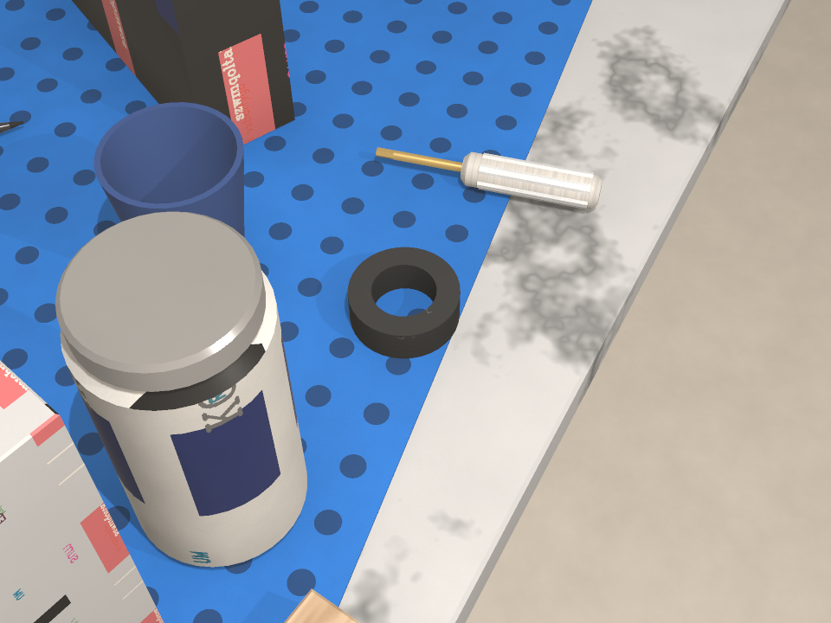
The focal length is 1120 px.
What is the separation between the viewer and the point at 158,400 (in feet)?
1.22

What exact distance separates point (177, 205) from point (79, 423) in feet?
0.38

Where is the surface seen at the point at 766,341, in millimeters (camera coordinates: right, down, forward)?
(419, 36, 1332)

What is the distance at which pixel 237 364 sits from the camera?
37.9 cm

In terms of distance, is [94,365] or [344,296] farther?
[344,296]

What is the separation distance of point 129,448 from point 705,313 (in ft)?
3.48

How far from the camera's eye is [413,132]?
636 mm

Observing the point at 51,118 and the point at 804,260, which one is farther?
the point at 804,260

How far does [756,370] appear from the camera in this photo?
51.46 inches

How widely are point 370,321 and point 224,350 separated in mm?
171

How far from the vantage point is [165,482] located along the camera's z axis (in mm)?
413

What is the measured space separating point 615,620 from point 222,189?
779 mm

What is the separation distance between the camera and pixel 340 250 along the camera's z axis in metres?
0.58

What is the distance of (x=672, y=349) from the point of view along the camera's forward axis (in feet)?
4.35

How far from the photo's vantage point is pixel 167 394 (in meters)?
0.37

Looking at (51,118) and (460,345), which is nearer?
(460,345)

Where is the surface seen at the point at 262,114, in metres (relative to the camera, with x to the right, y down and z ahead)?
(-0.085, -0.110, 0.624)
